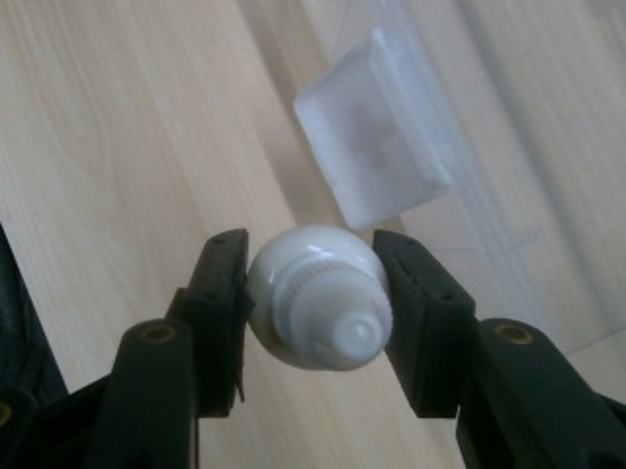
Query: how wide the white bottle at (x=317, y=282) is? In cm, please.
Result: 2.6 cm
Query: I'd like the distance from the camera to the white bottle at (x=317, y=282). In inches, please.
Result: 3.1 in
